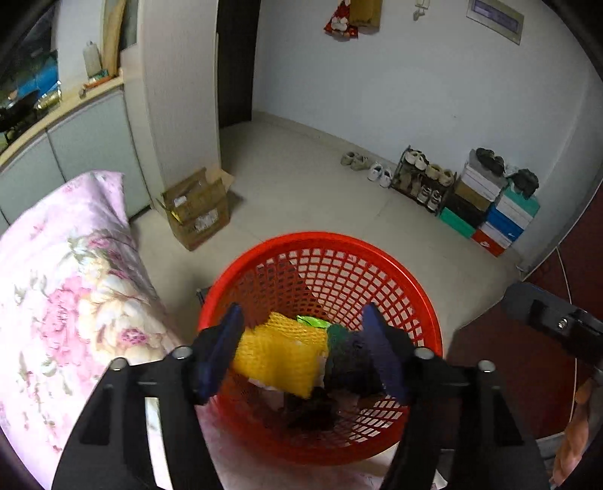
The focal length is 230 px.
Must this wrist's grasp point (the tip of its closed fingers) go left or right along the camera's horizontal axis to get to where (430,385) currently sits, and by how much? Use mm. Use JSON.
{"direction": "right", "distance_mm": 41}

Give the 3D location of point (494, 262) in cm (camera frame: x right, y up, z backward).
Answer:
(135.3, -8.5, -120.0)

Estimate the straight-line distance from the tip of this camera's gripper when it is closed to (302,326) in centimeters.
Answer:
14.9

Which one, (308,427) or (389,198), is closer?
(308,427)

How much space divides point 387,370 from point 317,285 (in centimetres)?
20.0

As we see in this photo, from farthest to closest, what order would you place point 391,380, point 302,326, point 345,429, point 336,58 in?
point 336,58 → point 302,326 → point 345,429 → point 391,380

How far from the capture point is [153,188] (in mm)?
935

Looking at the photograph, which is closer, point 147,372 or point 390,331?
point 147,372

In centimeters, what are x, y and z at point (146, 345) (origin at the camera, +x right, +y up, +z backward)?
(-11.0, -6.8, -12.9)

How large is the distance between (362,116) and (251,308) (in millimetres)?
1756

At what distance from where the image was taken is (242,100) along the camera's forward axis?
180.8 centimetres

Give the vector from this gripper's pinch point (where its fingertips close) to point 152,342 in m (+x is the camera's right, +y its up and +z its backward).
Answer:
(-0.108, -0.032, -0.005)

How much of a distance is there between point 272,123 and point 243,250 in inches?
61.53

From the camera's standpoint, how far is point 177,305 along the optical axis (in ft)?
2.693

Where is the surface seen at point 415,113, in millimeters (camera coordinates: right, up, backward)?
(792, 943, -1252)

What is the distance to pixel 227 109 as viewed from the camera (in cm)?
175.5

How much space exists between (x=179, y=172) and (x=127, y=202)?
399mm

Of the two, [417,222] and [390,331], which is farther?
[417,222]

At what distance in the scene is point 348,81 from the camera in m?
1.371

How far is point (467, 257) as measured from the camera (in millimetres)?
1189

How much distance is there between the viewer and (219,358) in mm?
77

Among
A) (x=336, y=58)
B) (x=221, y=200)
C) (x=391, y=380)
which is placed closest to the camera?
(x=391, y=380)

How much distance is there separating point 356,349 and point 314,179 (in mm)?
1360

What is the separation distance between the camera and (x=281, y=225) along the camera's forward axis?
1153mm

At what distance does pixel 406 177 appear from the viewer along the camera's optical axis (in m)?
1.408

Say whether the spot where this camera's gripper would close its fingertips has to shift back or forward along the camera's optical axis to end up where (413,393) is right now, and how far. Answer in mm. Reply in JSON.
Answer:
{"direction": "back", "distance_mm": 72}

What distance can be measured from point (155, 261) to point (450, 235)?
169.3 cm
